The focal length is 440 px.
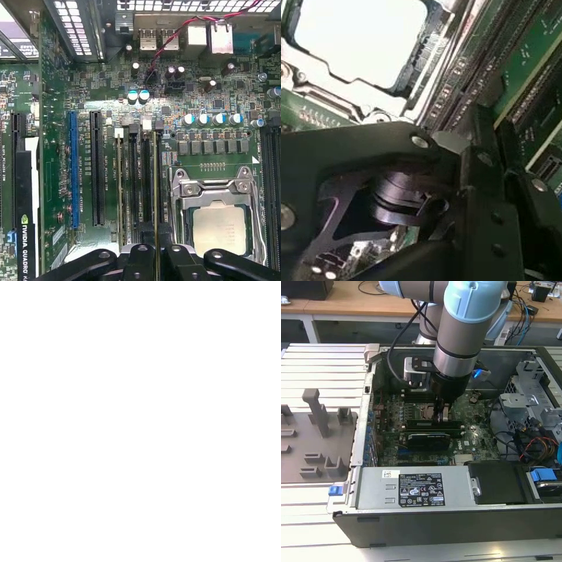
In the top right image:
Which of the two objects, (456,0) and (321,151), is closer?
(321,151)

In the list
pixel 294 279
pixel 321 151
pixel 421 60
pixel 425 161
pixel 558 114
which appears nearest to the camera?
pixel 294 279

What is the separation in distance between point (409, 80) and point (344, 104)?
31 mm

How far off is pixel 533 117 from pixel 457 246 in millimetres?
98

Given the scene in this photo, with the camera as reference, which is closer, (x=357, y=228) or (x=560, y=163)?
(x=357, y=228)

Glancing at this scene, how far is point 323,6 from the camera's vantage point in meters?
0.165

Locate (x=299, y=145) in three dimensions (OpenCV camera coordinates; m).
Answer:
(-0.026, 0.001, 0.095)

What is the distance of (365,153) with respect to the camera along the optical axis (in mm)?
103

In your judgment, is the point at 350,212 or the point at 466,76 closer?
the point at 350,212

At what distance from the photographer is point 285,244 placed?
0.071m

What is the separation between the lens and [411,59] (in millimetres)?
171

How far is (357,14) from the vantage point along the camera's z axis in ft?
0.538

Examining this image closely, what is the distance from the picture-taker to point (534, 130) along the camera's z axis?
16.6cm

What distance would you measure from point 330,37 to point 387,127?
68mm

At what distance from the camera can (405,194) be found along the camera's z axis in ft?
0.379

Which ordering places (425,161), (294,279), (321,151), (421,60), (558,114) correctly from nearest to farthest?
(294,279)
(321,151)
(425,161)
(558,114)
(421,60)

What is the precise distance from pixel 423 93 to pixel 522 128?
43mm

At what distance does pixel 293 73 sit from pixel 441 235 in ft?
0.367

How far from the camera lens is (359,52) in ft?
0.564

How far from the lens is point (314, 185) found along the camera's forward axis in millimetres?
86

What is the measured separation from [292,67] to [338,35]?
1.04 inches

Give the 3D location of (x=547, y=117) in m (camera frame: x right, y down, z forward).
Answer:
(0.047, -0.009, 0.158)

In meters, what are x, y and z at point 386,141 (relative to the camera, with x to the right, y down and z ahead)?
(-0.009, 0.000, 0.112)
